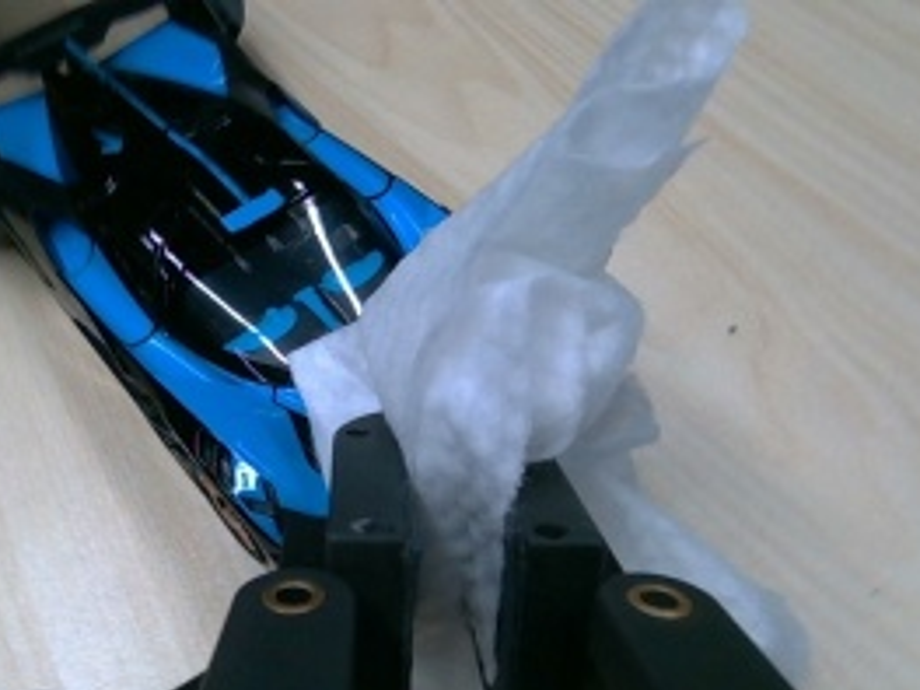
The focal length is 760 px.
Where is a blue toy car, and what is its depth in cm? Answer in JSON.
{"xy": [215, 232], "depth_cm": 14.3}
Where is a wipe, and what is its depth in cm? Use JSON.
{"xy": [484, 352], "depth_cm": 8.1}
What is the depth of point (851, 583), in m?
0.123
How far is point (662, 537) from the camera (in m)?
0.097
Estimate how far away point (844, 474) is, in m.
0.133
